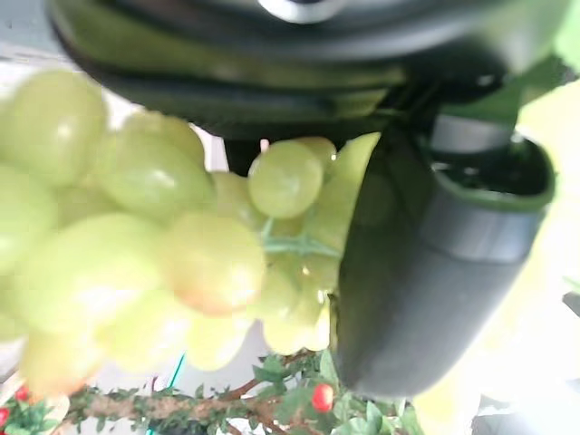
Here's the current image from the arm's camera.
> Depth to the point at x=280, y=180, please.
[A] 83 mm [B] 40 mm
A
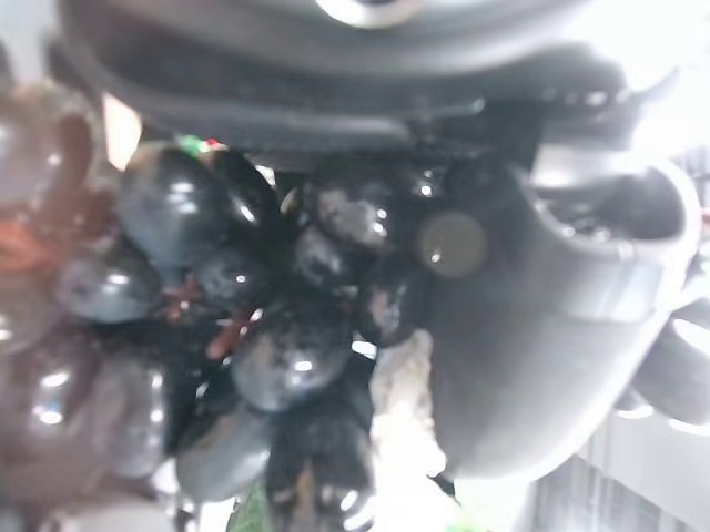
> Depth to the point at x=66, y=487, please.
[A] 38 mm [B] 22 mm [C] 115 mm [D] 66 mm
C
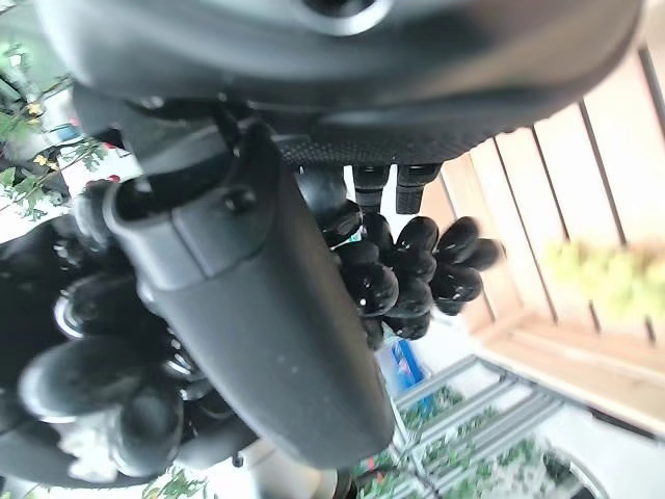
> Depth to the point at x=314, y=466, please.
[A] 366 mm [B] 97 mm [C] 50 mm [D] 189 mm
B
